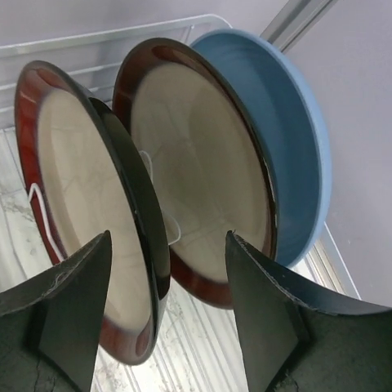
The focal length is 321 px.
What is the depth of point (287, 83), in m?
0.184
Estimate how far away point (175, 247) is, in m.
0.286
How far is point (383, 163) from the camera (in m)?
0.341
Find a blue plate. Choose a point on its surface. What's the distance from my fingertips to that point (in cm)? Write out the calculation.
Where the fingertips would meet: at (167, 241), depth ≈ 14.9 cm
Blue plate: at (300, 147), depth ≈ 18.9 cm
Ahead = object depth - fingertip depth = 18.9 - 14.9 = 4.0 cm
Right of the fingertips ≈ 7.8 cm
Down from the fingertips ≈ -5.0 cm
Straight-line distance = √(ahead² + right² + down²) = √(4.0² + 7.8² + (-5.0)²) = 10.1 cm
